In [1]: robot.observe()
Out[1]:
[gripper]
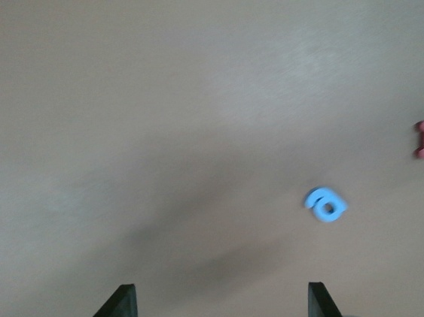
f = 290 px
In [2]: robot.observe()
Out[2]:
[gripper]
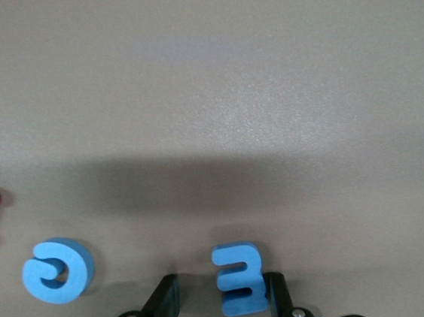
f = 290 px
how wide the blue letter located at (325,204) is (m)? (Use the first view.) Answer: 0.034 metres
